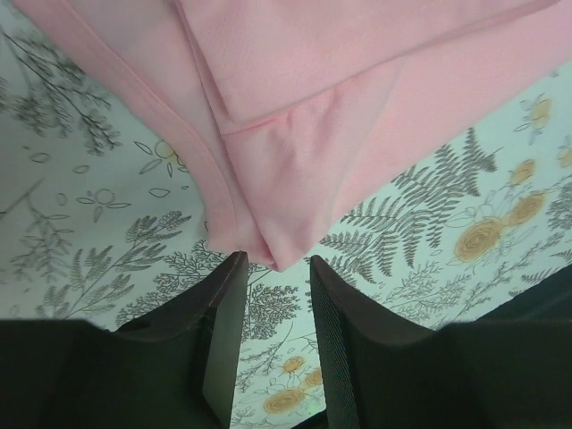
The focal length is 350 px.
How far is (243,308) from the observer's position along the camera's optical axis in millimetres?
136

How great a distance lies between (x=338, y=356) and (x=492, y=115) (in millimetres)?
190

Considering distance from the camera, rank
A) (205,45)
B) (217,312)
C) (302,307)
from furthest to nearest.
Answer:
(302,307), (205,45), (217,312)

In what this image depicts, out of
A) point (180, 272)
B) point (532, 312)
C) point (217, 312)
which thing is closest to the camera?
point (217, 312)

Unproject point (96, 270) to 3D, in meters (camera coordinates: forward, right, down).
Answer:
(0.182, -0.095, 0.027)

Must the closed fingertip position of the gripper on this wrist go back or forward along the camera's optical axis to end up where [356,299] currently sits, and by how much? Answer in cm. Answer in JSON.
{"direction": "back", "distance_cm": 5.7}

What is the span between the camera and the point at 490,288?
307 mm

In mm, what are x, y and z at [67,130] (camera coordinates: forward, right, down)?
(140, -85, -35)

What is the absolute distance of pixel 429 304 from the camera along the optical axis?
29.3 centimetres

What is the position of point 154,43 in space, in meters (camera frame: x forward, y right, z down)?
(0.130, -0.047, -0.065)

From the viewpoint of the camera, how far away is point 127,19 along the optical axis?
4.87 inches

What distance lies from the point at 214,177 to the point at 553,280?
1.139ft

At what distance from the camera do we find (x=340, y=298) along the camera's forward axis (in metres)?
0.09

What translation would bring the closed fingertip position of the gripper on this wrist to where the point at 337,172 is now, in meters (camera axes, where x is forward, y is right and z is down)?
(0.014, 0.028, -0.039)

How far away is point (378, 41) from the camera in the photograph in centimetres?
13.8

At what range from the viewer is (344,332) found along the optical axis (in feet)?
0.22

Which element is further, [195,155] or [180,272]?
[180,272]

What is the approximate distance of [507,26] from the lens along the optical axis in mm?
156

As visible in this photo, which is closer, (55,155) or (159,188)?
(55,155)

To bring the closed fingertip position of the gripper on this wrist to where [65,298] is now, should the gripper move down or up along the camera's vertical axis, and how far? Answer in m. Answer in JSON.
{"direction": "down", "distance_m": 0.026}

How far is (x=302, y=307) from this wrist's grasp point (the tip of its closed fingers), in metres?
0.11

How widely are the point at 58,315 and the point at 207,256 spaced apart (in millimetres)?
88

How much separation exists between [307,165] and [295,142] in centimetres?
1.2

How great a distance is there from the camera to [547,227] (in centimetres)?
27.8

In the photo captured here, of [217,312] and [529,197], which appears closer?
[217,312]

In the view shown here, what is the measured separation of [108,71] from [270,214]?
0.09m

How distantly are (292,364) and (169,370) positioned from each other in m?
0.26
